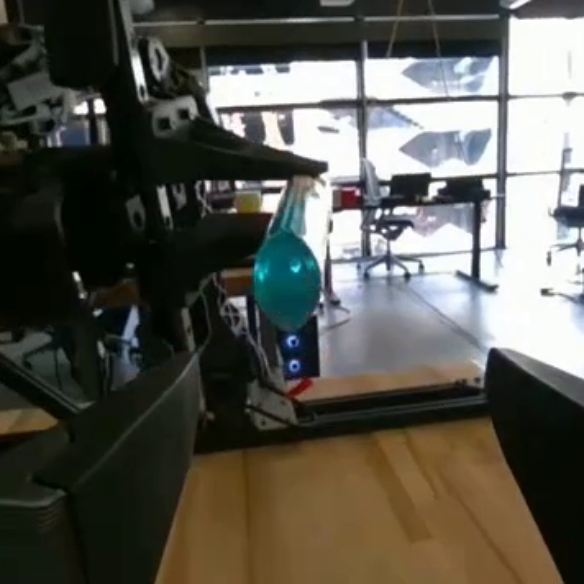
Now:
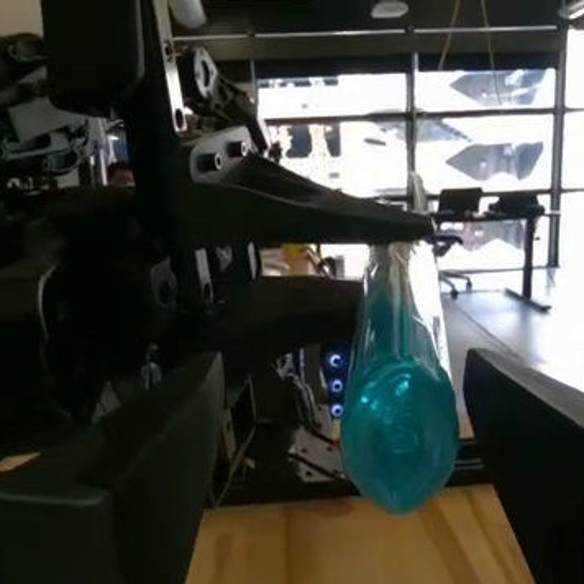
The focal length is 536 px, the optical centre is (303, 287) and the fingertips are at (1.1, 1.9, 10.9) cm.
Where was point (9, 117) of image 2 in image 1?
[7, 90]
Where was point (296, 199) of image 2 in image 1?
[229, 149]
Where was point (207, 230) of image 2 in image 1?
[165, 172]
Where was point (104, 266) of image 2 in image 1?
[96, 204]
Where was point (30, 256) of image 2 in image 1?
[45, 189]
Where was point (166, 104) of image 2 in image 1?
[132, 82]
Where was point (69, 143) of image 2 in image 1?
[50, 112]
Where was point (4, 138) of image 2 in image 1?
[4, 107]
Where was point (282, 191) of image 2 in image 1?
[220, 143]
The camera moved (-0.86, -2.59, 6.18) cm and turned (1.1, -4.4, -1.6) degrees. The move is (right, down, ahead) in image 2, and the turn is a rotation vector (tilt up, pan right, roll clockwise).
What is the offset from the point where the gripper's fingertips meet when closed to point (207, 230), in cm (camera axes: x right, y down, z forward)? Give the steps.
In image 1: (165, 172)
Lens distortion: small
Corrected for the turn = (165, 172) rotated by (-1.1, 4.4, 1.6) degrees = (212, 181)
Disparity in y = 181 − 230 = -49 px
Pixels from centre = 181 − 287 = -106 px
Depth = (focal length × move down − pixels from centre × move ahead) / disparity = (536 × (-2.59) − (-106) × 6.18) / (-49) = (-1388.24 − (-655.08)) / (-49) = -733.16 / (-49) = 15.0 cm
Right of the camera = (x − centre x) × depth / focal length = (207 − 303) × 15.0 / 536 = -2.7 cm
Down from the camera = (y − centre y) × depth / focal length = (230 − 287) × 15.0 / 536 = -1.6 cm
From the fingertips = (right, down, depth) − fingertips = (-2.7, -1.6, 15.0) − (1.1, 1.9, 10.9) = (-3.8, -3.5, 4.1) cm
Between the fingers? no
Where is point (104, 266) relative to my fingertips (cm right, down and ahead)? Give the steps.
In image 1: (96, 204)
Lens distortion: small
Corrected for the turn = (96, 204) rotated by (-1.1, 4.4, 1.6) degrees = (145, 211)
Disparity in y = 211 − 266 = -55 px
Pixels from centre = 211 − 287 = -76 px
Depth = (focal length × move down − pixels from centre × move ahead) / disparity = (536 × (-2.59) − (-76) × 6.18) / (-55) = (-1388.24 − (-469.68)) / (-55) = -918.56 / (-55) = 16.7 cm
Right of the camera = (x − centre x) × depth / focal length = (104 − 303) × 16.7 / 536 = -6.2 cm
Down from the camera = (y − centre y) × depth / focal length = (266 − 287) × 16.7 / 536 = -0.7 cm
From the fingertips = (right, down, depth) − fingertips = (-6.2, -0.7, 16.7) − (1.1, 1.9, 10.9) = (-7.3, -2.6, 5.8) cm
Between the fingers? no
